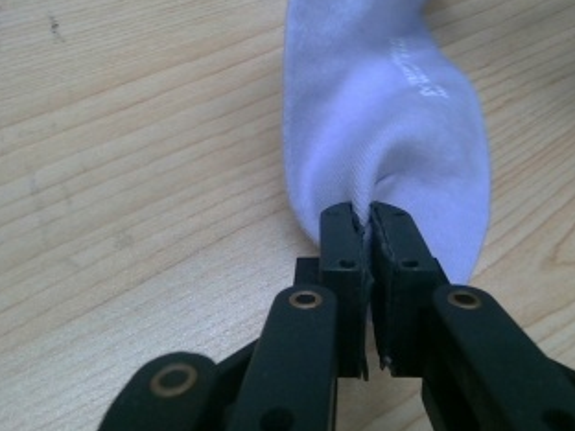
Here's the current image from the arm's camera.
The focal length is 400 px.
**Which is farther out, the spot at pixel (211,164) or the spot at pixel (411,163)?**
spot at pixel (211,164)

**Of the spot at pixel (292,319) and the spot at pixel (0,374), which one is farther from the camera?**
spot at pixel (0,374)

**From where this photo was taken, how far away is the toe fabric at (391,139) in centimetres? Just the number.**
10.5

